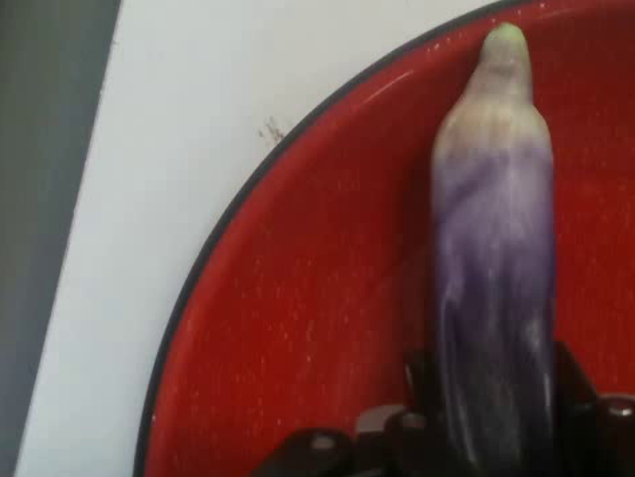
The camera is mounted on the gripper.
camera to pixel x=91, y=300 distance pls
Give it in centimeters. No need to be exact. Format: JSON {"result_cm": 26}
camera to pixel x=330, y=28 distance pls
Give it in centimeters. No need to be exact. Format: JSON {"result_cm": 26}
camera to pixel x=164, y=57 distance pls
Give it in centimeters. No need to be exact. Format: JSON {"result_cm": 27}
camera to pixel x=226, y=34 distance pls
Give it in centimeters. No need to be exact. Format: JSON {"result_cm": 27}
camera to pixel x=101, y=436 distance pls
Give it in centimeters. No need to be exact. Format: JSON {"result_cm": 25}
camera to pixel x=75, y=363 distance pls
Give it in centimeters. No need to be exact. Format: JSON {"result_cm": 25}
